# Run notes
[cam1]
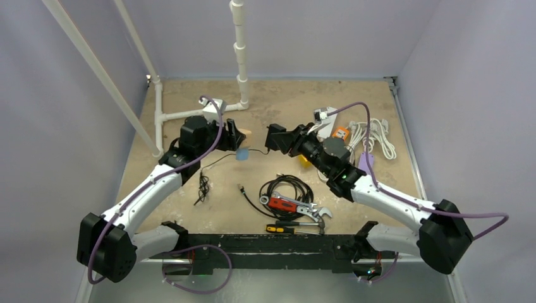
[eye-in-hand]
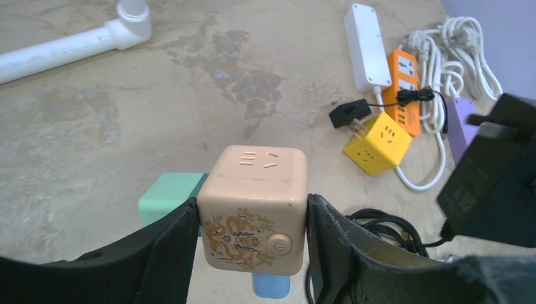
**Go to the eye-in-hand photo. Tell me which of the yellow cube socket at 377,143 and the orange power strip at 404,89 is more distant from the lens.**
the orange power strip

